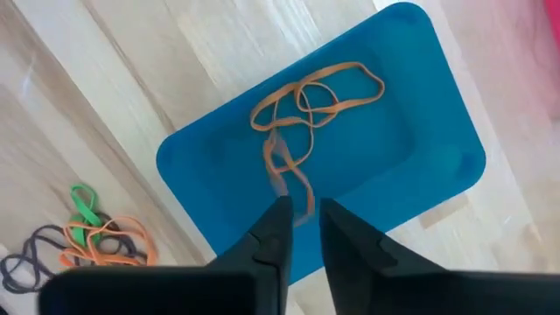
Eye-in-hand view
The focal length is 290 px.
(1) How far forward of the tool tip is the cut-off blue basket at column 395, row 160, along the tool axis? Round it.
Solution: 13 centimeters
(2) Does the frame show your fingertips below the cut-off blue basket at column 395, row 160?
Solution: Yes
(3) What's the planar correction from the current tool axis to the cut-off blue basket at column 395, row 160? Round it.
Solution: Right 9 centimeters, down 3 centimeters
